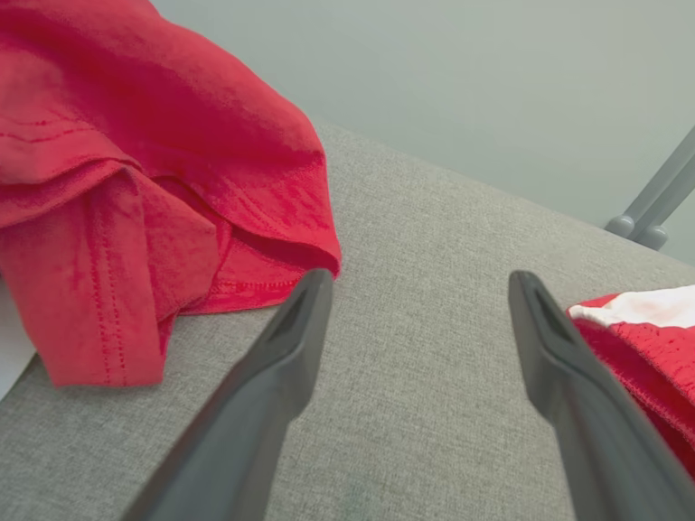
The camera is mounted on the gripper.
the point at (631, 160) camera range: 60 centimetres
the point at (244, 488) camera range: 6 centimetres
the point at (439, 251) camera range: 28 centimetres
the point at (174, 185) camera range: 23 centimetres
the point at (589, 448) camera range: 6 centimetres
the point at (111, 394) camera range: 18 centimetres
